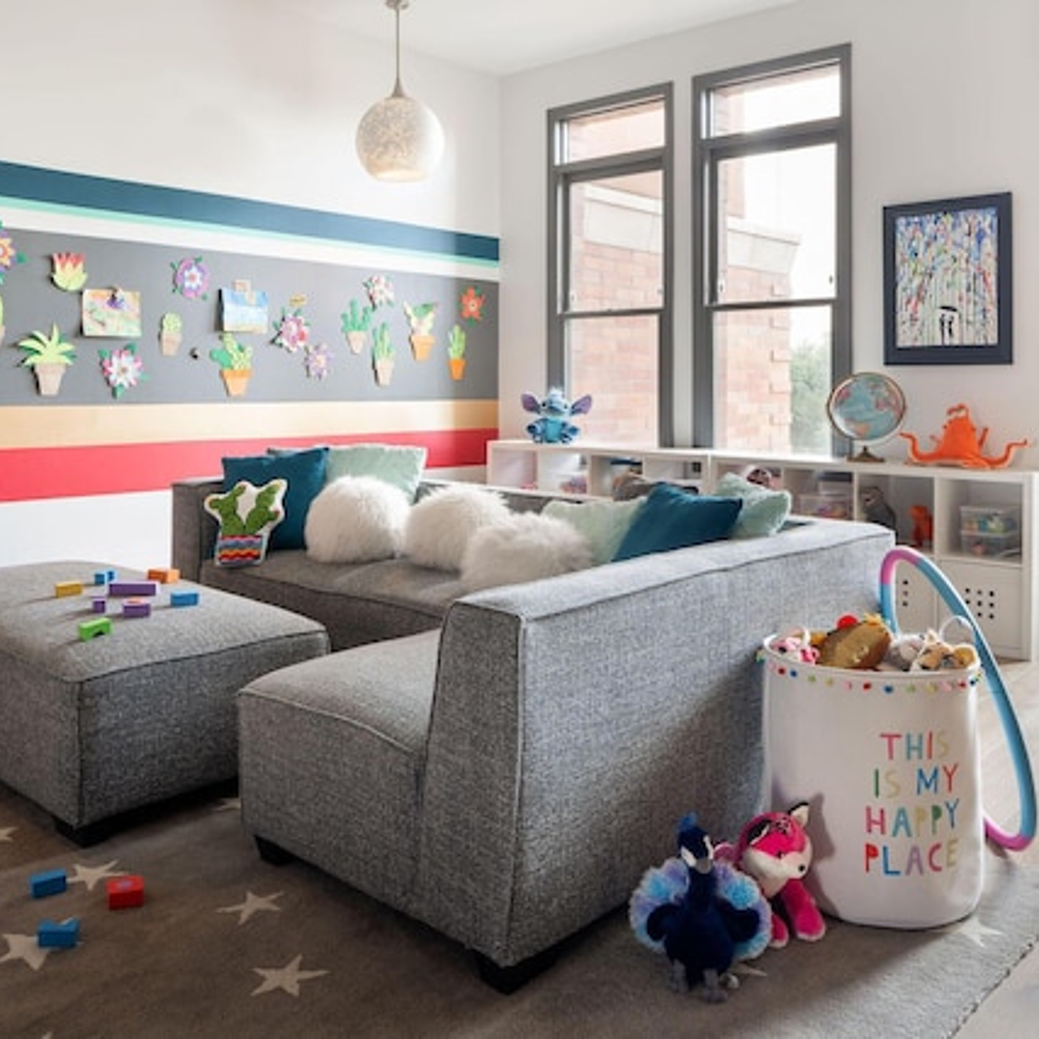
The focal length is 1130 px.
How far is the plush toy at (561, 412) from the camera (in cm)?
588.3
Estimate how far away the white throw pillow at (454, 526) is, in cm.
362.4
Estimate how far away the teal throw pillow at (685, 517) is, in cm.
267.4
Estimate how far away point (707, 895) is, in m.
1.924
